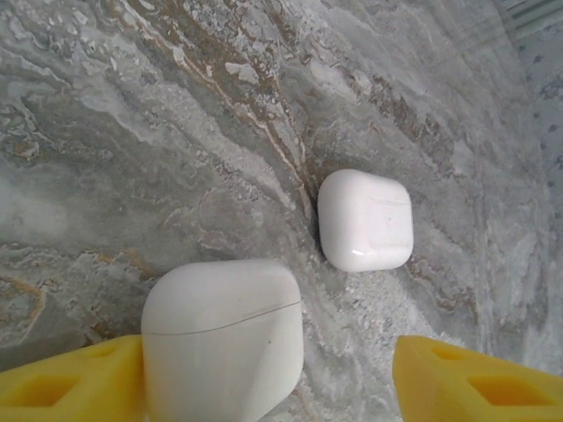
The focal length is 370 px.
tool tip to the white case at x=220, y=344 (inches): 0.5
